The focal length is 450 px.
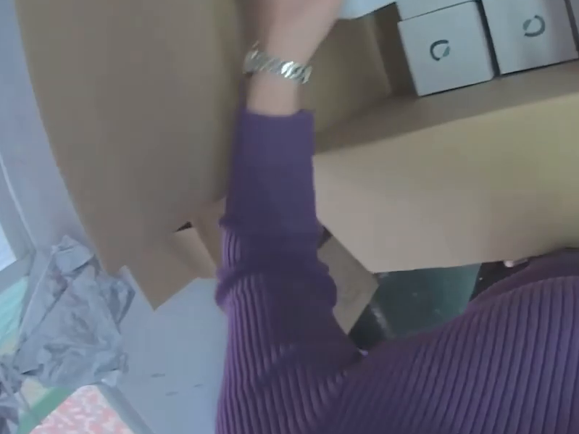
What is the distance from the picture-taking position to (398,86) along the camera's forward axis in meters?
0.731

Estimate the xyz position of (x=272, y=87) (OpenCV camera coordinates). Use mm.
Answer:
(-16, -101, 345)

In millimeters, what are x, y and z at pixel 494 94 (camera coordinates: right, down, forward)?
(253, -155, 503)

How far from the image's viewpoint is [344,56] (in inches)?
25.44

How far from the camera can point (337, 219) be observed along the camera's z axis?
0.550 meters

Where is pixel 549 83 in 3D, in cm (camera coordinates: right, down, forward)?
(30.2, -15.9, 44.7)

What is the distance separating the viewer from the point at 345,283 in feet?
5.134

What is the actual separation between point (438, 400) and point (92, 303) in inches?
44.06

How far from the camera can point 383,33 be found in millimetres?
716

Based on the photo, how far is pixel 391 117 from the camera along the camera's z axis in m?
0.612

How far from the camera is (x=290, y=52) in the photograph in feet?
1.097

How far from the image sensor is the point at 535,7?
455mm

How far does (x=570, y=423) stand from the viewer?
170mm
